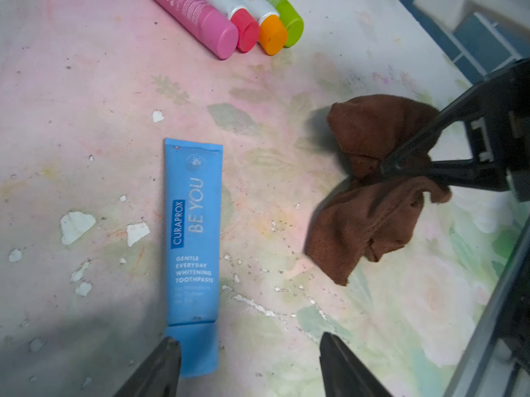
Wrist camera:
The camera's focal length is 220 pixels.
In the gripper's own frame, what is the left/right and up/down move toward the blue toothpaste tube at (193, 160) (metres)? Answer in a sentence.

To line the gripper up with the blue toothpaste tube at (193, 160) in its own frame, it should move 0.041 metres to the left and 0.044 metres up.

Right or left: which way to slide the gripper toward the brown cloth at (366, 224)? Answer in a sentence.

Relative to the gripper, the brown cloth at (366, 224) is on the right.

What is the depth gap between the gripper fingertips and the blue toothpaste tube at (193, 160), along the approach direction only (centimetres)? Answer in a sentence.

The remaining forward travel before the fingers are even with the blue toothpaste tube at (193, 160) is 9.4 centimetres.

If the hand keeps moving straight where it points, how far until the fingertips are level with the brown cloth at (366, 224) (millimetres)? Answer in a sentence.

Looking down the gripper's axis, the fingertips are behind the brown cloth at (366, 224) by 79 millimetres.

